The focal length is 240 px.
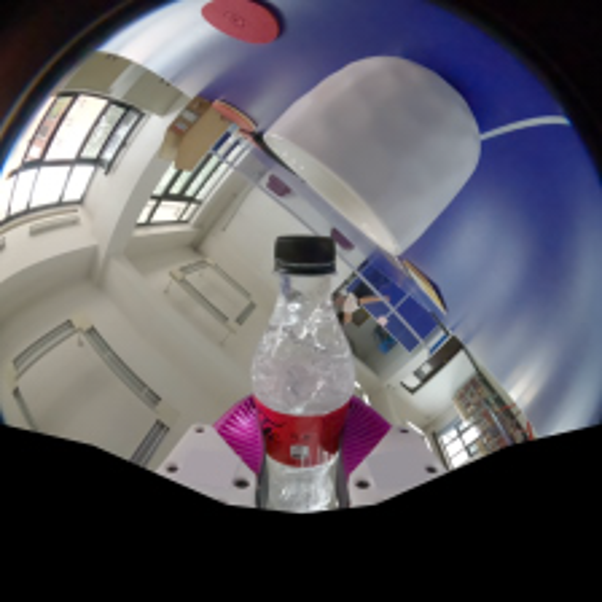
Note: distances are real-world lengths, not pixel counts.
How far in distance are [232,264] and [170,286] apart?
253.5 cm

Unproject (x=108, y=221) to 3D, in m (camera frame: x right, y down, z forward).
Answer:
(-2.785, -1.134, 2.350)

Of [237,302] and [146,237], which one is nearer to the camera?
[146,237]

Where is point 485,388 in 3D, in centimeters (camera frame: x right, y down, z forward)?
(703.4, 337.9, 635.6)

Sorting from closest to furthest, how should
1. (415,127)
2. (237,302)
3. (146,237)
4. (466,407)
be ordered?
1. (415,127)
2. (146,237)
3. (237,302)
4. (466,407)

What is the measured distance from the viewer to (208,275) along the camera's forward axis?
229.49 inches

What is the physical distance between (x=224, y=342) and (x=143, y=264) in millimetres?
2387

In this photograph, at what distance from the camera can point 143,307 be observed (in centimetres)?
281.9

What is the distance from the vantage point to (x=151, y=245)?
423.4 cm

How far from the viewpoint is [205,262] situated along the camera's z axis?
17.118ft

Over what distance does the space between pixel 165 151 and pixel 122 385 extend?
271.5 cm

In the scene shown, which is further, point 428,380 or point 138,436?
point 428,380

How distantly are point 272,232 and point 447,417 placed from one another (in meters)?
9.49

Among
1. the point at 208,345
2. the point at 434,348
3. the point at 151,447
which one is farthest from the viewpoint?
the point at 208,345

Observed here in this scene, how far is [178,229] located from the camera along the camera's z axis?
16.236ft

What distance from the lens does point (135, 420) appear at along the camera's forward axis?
1881 mm

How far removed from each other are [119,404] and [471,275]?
10.040ft

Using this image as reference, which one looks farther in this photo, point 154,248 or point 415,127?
point 154,248

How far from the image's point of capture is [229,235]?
20.968ft

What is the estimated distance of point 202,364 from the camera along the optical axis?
118.16 inches

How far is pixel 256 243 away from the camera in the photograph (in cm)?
641.4

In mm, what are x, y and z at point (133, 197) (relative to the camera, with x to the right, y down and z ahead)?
(-2293, -1397, 2330)

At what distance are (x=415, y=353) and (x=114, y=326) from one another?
26.212 feet
